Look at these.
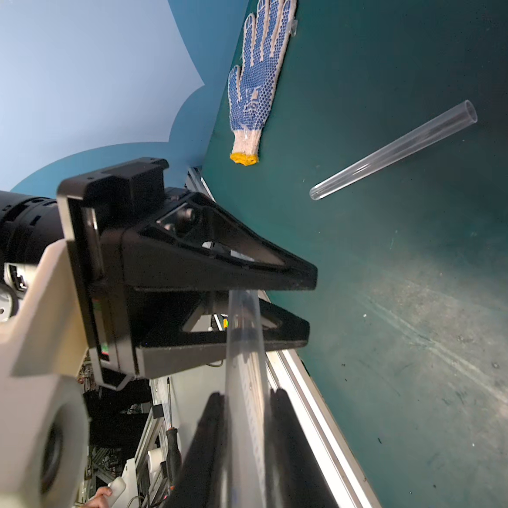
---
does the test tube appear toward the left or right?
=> Right.
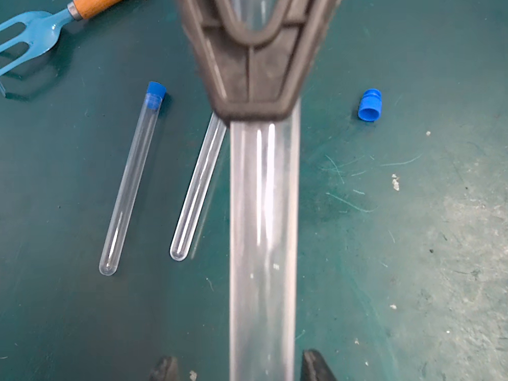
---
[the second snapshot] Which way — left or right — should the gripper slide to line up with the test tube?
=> Left.
